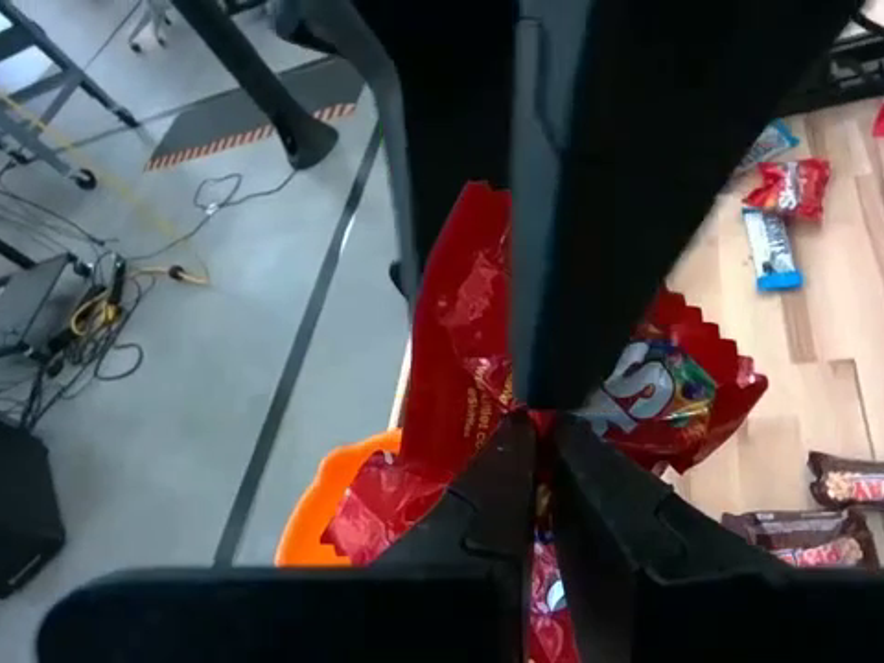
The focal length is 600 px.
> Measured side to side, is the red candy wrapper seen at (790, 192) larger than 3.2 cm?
Yes
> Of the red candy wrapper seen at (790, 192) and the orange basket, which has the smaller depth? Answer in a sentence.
For the red candy wrapper seen at (790, 192) versus the orange basket, closer to the camera is the orange basket.
